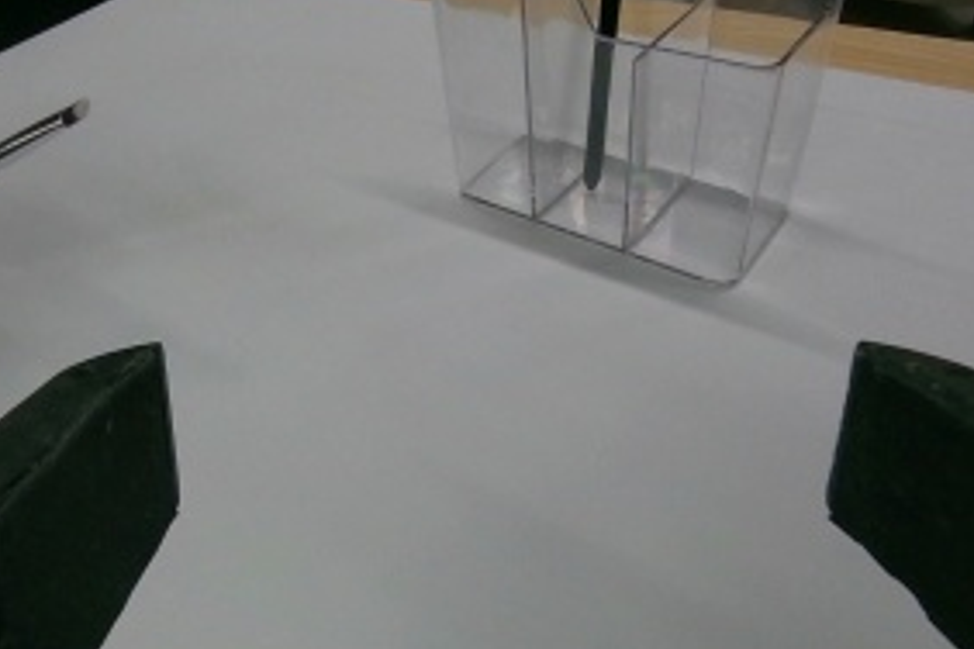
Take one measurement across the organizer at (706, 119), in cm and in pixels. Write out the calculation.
True span ≈ 13.5 cm
Opposite edges: (436, 23), (810, 119)
Span in pixels = √((810 - 436)² + (119 - 23)²) = 386 px
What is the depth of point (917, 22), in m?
1.593
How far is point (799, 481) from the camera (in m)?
0.211
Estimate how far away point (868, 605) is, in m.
0.184
